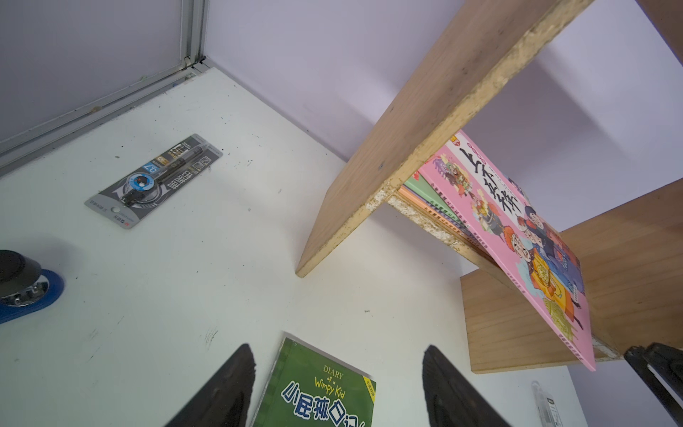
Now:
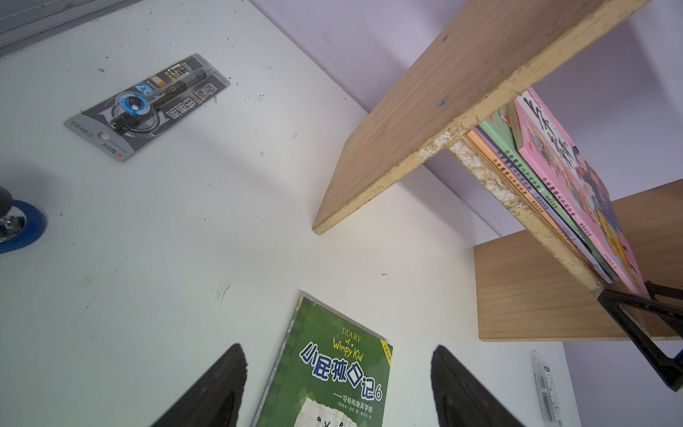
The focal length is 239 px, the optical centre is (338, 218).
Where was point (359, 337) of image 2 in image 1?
[341, 374]
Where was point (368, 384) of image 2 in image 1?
[351, 422]
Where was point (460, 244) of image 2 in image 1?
[446, 276]
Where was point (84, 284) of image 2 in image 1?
[91, 337]
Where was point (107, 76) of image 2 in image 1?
[121, 161]
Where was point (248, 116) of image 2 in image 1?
[237, 179]
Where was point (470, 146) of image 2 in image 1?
[402, 199]
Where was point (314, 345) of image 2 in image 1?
[295, 384]
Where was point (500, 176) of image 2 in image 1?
[433, 220]
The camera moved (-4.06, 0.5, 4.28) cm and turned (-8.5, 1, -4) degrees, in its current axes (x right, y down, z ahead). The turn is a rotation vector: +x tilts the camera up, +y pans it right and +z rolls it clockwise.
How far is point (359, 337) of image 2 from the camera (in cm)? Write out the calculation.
Same point in image 1: (341, 374)
Lens distortion: small, but non-square pixels can throw off triangulation
Depth by eye ≈ 30.7 cm
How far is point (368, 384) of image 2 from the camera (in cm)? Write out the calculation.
Same point in image 1: (351, 422)
Lens distortion: small, but non-square pixels can throw off triangulation
Depth by eye ≈ 29.2 cm
